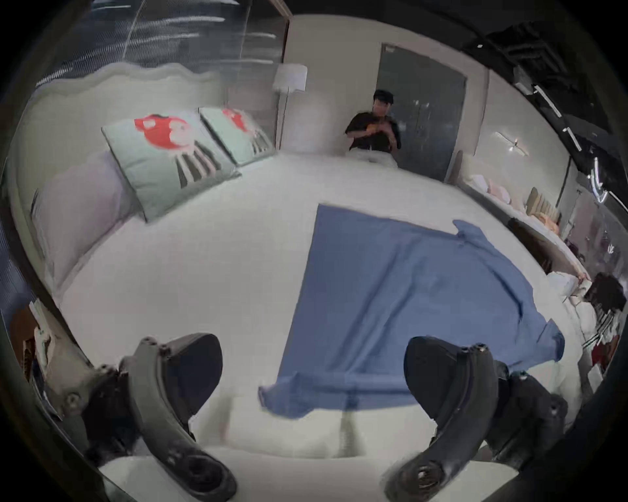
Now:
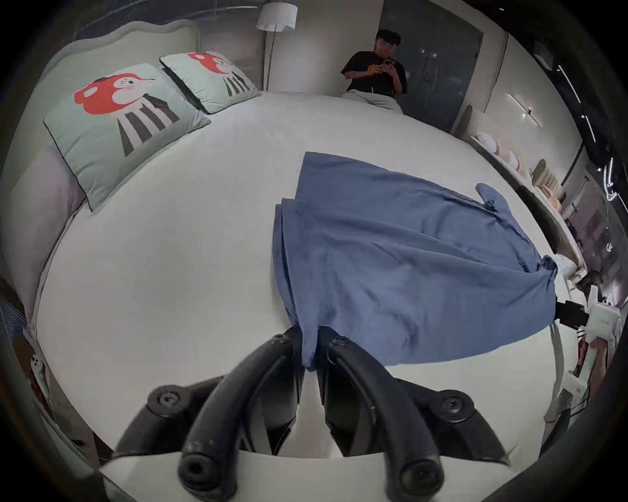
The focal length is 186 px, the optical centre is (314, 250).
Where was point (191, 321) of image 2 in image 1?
[247, 293]
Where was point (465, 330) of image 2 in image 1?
[434, 310]
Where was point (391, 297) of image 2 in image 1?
[375, 284]
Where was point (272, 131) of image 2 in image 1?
[293, 186]
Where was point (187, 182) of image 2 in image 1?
[235, 216]
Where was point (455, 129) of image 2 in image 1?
[449, 176]
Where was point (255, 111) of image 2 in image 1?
[276, 168]
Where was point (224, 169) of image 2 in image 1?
[262, 210]
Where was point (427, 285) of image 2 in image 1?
[401, 281]
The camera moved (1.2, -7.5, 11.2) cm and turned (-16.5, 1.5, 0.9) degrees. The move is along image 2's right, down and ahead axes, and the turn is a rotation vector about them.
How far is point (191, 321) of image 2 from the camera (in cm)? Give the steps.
In image 1: (247, 293)
Lens distortion: too large to triangulate
Depth ~ 13.7 cm
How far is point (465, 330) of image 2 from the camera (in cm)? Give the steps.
In image 1: (434, 310)
Lens distortion: too large to triangulate
Depth ~ 15.3 cm
